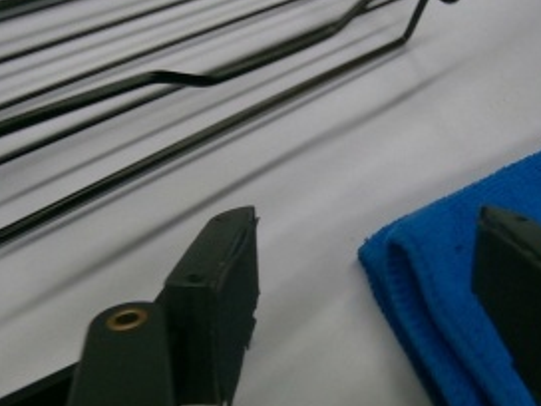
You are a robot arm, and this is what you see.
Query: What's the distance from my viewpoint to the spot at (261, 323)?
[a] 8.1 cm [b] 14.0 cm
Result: [b] 14.0 cm
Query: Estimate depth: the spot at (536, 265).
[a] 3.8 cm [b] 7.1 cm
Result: [b] 7.1 cm
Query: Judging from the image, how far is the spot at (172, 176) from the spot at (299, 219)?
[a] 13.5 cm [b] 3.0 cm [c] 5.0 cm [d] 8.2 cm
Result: [c] 5.0 cm
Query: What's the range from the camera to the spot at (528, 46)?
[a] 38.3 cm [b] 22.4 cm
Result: [b] 22.4 cm
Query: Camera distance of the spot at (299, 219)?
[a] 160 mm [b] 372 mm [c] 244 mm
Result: [a] 160 mm
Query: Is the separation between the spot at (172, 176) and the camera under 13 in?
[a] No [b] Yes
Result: [b] Yes
